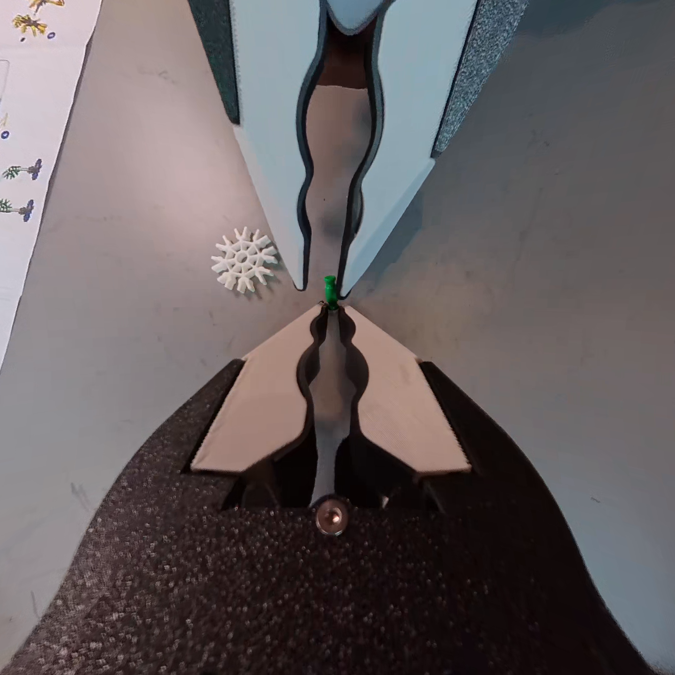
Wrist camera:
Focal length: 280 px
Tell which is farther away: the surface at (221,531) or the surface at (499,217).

I'd go with the surface at (499,217).

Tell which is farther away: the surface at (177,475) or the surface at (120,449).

I'd go with the surface at (120,449).

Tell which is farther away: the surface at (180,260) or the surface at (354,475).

I'd go with the surface at (180,260).

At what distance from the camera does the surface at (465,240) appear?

Around 15.3 cm.

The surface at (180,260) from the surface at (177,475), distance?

I get 14.9 cm.

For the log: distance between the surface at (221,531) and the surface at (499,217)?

Estimated: 17.8 cm.

